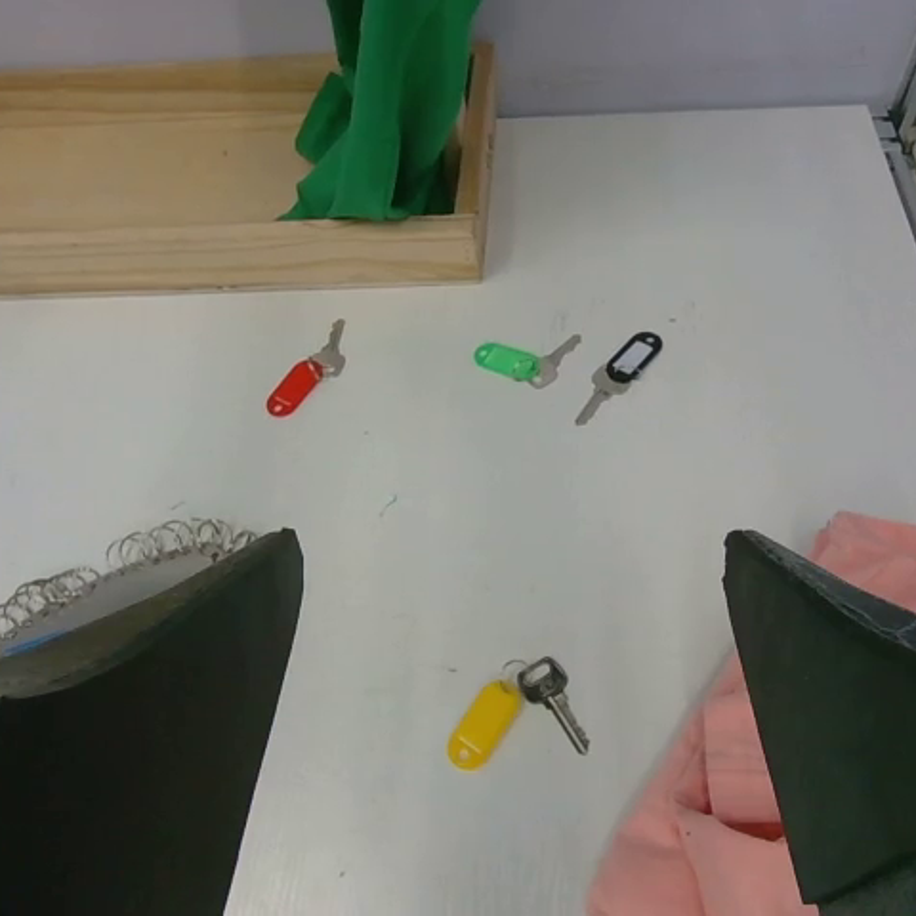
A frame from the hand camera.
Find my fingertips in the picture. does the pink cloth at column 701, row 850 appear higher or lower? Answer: lower
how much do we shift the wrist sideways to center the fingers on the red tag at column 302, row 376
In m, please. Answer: left: 0.146 meters
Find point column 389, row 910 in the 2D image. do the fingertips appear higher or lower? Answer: higher
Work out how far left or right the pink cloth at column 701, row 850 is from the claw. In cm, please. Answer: right: 7.6 centimeters
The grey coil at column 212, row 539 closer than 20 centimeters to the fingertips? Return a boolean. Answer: false
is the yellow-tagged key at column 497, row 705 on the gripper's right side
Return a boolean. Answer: false
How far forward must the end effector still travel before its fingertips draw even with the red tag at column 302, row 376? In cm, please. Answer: 28.5 centimeters
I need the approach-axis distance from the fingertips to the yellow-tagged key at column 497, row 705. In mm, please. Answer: 63 millimeters
